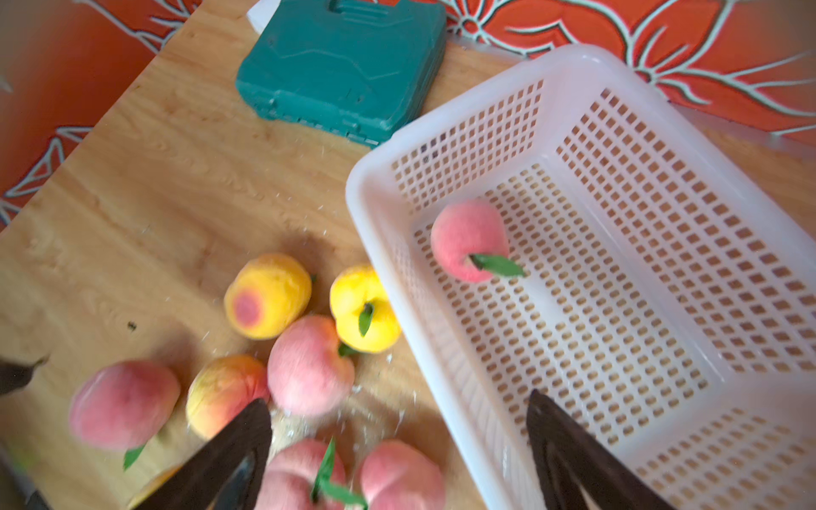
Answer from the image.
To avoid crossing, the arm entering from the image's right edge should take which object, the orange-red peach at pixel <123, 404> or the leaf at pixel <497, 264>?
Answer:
The leaf.
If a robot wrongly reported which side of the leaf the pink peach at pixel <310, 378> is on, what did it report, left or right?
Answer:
Right.
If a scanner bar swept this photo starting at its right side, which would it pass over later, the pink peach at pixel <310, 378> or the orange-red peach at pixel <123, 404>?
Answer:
The orange-red peach.
